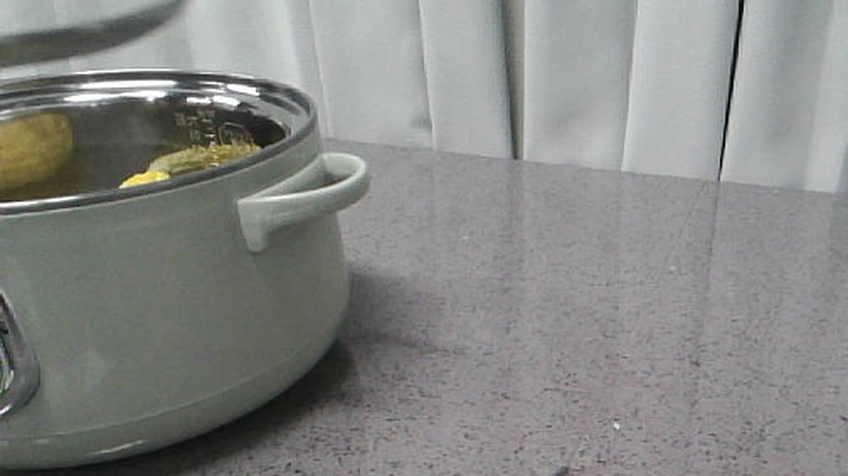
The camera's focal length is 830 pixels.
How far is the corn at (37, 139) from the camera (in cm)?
47.2
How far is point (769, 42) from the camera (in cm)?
69.1
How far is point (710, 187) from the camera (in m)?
0.744
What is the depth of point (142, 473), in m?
0.388
